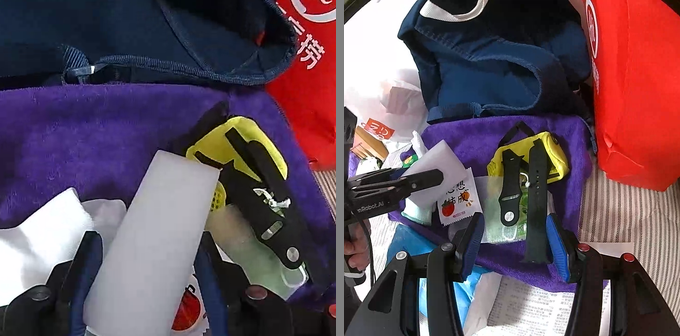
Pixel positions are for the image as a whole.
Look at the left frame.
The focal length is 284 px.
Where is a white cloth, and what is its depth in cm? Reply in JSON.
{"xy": [4, 248], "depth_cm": 11.0}
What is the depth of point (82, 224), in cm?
12.1
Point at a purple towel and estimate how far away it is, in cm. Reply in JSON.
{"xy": [41, 142], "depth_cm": 19.9}
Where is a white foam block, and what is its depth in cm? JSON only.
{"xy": [152, 248], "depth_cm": 10.8}
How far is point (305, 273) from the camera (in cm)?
17.0
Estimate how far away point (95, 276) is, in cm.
10.2
